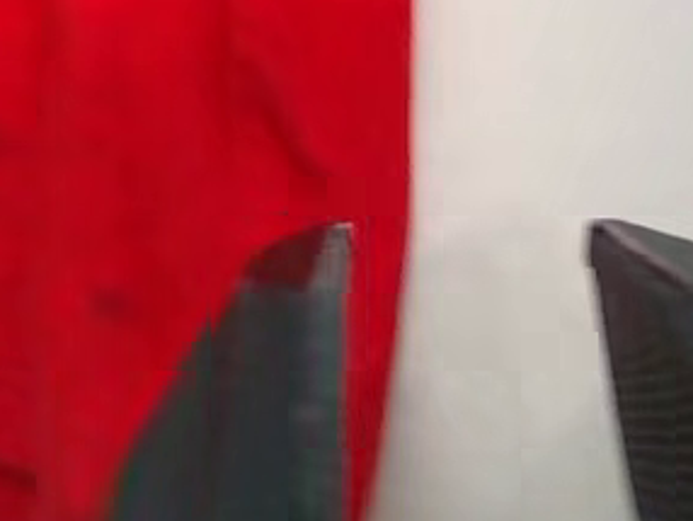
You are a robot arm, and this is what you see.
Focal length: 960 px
[INFO] farther target (the surface at (124, 483), the surface at (386, 313)): surface at (386, 313)
[INFO] farther target (the surface at (110, 340), the surface at (325, 439)): surface at (110, 340)
[INFO] farther target (the surface at (691, 495), the surface at (391, 136)): surface at (391, 136)
[INFO] dist the surface at (386, 313) to the surface at (124, 483) (m): 0.053
